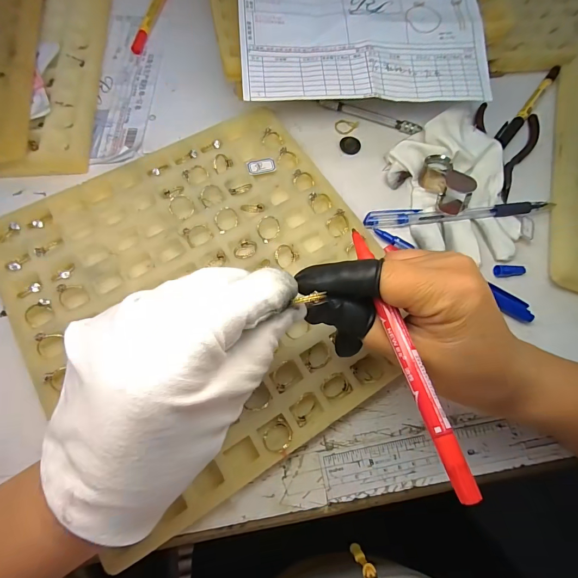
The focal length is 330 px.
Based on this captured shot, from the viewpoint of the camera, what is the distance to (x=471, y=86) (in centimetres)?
28.1

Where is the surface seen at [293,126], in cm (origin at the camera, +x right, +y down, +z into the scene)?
(0.4, -15.8, 32.4)

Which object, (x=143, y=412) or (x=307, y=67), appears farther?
(x=307, y=67)

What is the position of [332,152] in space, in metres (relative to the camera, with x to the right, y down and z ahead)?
(0.041, -0.128, 0.313)

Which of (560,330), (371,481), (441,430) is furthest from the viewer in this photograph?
(560,330)

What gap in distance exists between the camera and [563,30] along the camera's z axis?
361 millimetres

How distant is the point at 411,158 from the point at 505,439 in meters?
0.235

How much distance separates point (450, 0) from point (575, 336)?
306 mm

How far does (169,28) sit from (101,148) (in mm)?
166

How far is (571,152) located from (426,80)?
150mm

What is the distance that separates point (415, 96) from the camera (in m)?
0.277

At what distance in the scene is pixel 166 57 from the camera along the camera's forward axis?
350 mm

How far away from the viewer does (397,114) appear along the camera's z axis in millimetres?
319

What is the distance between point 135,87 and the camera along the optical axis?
33.2 centimetres

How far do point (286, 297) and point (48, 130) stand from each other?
11.40 inches

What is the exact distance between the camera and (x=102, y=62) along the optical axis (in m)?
0.338

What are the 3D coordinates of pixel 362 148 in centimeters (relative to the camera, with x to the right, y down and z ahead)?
(7.1, -13.4, 32.0)

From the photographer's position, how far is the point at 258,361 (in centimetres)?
14.5

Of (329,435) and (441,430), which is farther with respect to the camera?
(329,435)

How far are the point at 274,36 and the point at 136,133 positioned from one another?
149mm

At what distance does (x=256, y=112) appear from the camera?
30.9cm

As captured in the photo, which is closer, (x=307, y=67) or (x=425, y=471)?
(x=425, y=471)

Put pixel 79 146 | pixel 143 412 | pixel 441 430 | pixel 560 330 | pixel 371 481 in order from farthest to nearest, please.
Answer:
pixel 79 146 > pixel 560 330 > pixel 371 481 > pixel 441 430 > pixel 143 412
